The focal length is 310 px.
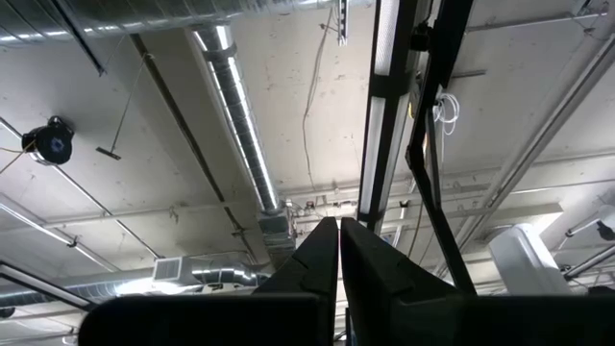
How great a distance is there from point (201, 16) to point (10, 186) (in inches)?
81.08

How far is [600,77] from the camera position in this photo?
1.90 m

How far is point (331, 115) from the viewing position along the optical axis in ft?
6.75

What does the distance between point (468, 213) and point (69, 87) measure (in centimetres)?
325.9

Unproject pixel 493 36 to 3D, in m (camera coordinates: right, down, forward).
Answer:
(1.057, -0.808, 1.778)

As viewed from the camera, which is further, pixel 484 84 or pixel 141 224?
pixel 141 224

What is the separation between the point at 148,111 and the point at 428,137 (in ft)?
5.31

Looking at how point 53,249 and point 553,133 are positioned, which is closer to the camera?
point 553,133

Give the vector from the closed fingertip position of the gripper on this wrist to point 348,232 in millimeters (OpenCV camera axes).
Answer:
(1, -2, -17)

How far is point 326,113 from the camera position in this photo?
6.693 feet

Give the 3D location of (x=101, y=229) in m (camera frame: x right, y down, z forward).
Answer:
(-1.793, 0.456, 2.647)

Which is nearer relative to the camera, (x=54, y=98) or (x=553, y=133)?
(x=54, y=98)

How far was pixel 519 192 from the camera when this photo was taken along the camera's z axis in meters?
2.89

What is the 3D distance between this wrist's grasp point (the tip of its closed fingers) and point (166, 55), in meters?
1.82

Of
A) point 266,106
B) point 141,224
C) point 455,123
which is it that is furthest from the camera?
point 141,224

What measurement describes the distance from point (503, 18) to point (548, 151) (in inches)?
53.07

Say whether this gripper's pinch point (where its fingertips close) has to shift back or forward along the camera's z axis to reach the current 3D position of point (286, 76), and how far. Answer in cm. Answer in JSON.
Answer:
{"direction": "forward", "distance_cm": 169.5}

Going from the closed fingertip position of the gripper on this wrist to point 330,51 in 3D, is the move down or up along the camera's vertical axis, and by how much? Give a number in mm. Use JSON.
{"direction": "up", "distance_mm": 710}

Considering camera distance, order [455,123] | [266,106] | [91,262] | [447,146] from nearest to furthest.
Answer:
[266,106] < [455,123] < [447,146] < [91,262]

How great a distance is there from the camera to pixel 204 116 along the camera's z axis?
6.344 ft

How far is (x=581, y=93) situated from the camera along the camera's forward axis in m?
2.00

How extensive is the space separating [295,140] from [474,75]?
4.029 feet

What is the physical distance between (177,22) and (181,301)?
1473mm

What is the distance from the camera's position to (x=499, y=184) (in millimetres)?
2716

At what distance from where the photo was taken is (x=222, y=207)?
2614 millimetres

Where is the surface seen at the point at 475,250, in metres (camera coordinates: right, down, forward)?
(1.939, 0.874, 3.637)

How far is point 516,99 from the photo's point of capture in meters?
2.10
